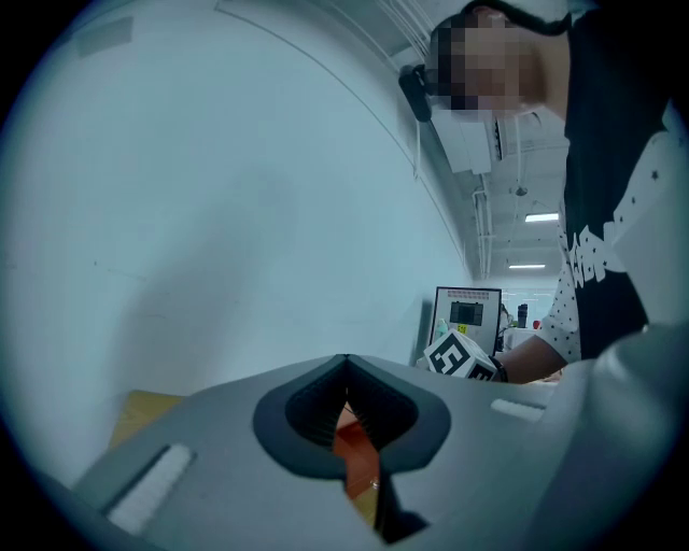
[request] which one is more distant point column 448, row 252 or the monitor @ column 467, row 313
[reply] point column 448, row 252
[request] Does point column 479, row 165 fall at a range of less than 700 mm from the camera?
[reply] no
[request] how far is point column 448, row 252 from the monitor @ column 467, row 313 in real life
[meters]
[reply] approx. 1.262 m
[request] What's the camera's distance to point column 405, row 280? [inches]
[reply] approx. 37.1 in
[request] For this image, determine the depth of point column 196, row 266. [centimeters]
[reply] approx. 28.0 cm
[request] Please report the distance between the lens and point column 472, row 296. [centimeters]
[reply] approx. 89.8 cm
